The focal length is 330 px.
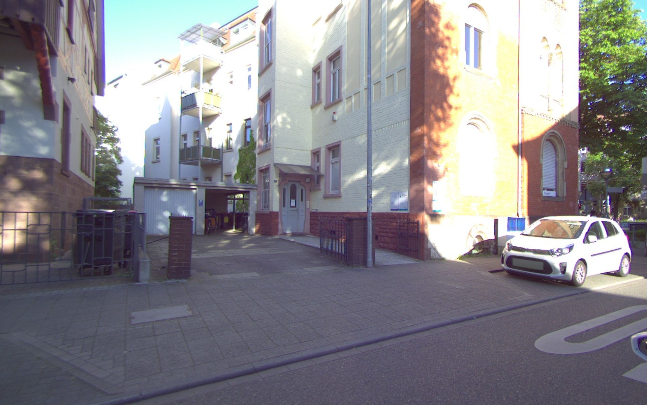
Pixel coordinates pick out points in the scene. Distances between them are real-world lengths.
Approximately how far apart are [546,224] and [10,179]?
1380 cm

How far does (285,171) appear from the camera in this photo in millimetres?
15924

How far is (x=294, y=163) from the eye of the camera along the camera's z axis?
16025 millimetres

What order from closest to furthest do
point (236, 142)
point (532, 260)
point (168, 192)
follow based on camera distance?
1. point (532, 260)
2. point (168, 192)
3. point (236, 142)

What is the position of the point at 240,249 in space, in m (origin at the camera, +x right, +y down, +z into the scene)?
(-2.63, 1.32, 10.23)

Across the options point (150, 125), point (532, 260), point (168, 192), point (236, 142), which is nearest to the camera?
point (532, 260)

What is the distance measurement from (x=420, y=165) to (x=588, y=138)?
43.2ft

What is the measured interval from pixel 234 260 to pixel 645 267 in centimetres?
1152

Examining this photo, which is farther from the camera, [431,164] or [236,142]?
[236,142]

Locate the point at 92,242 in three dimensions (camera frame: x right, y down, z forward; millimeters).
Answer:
(-4571, 713, 6486)

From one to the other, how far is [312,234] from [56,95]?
991cm

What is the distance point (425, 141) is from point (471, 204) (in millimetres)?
2913

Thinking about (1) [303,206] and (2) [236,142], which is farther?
(2) [236,142]

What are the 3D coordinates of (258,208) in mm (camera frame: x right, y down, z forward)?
(-3347, 159, 16600)

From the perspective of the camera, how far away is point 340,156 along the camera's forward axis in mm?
14196

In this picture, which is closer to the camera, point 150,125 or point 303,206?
point 303,206

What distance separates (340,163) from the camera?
14.1 m

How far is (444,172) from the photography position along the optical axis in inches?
420

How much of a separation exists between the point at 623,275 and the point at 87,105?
67.3 feet

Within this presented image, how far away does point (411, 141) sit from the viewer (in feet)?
34.5

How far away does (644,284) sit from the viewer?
7.27 metres

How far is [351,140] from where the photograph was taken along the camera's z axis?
44.0 feet

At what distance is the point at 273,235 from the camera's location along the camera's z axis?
14041 mm
